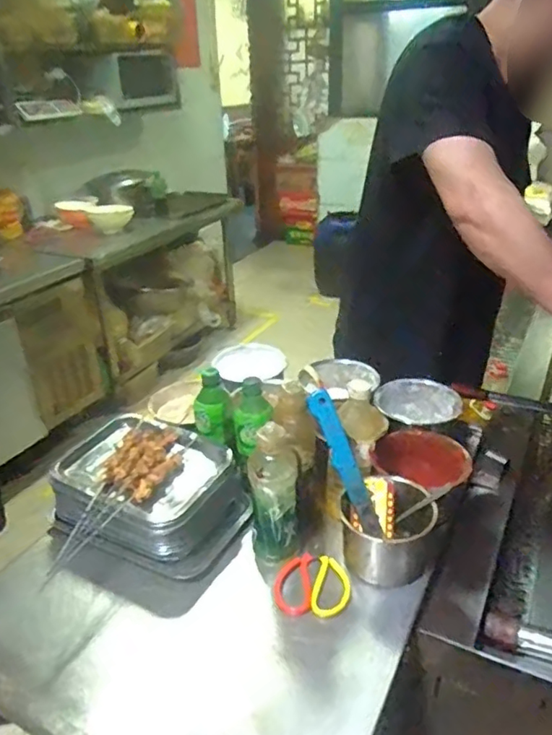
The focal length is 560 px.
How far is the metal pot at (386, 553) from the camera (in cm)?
78.1
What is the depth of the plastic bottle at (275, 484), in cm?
76.8
